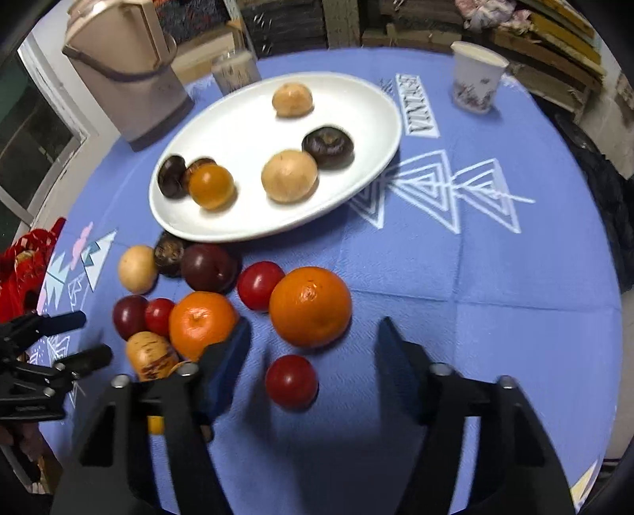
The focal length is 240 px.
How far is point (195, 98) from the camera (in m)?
0.376
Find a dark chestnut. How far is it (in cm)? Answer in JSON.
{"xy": [331, 147], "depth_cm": 18.1}
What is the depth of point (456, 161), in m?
0.187
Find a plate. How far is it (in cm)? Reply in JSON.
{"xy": [238, 131], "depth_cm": 25.9}
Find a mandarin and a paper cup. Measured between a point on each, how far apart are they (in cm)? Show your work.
Mandarin: at (311, 303), depth ≈ 12.0 cm
Paper cup: at (476, 88), depth ≈ 18.4 cm
Offset in the image plane ≈ 29.9 cm
Depth offset = 18.4 − 12.0 = 6.4 cm
Straight-line distance = √(offset in the image plane² + depth offset²) = √(29.9² + 6.4²) = 30.6 cm
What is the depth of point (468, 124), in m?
0.209
